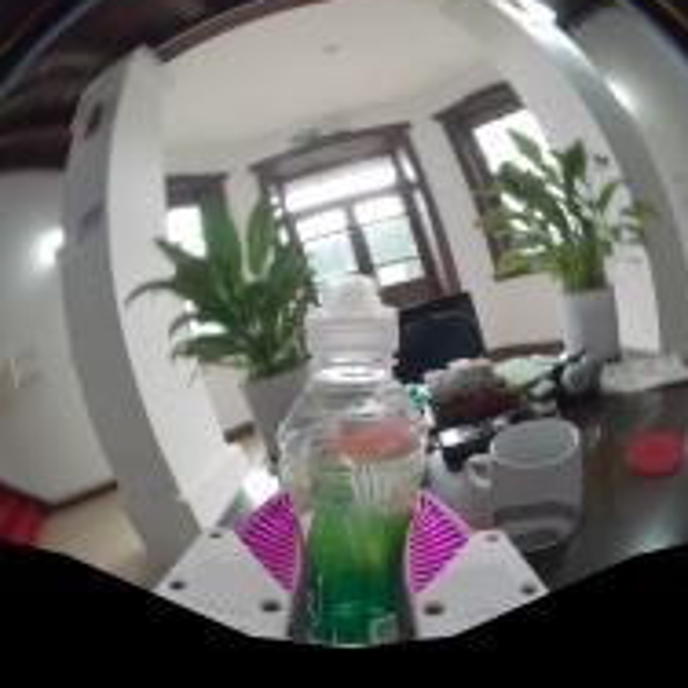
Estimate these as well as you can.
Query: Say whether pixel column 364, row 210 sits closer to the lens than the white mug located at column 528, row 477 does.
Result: No.
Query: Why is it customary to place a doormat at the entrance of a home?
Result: A doormat allows people to wipe dirt and moisture from their shoes before entering.
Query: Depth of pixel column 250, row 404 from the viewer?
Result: 0.595 meters.
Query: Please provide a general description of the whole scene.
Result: The photograph shows a bright interior with white walls, pillars and dark-framed windows, viewed through a wide-angle lens. Leafy green potted plants stand on either side, and a dark table to the right holds a mug and assorted items. In the foreground, a gripper with magenta ribbed fingers holds a bottle containing green liquid.
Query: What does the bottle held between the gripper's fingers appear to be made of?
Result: The bottle appears to be made of clear plastic.
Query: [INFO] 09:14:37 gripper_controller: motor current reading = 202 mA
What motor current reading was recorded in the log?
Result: The reading was 202 mA.
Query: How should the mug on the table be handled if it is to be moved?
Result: It should be grasped securely by its handle or body, kept upright, and set down gently to avoid chipping it.
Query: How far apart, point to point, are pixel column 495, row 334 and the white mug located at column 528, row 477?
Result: 3.583 meters.
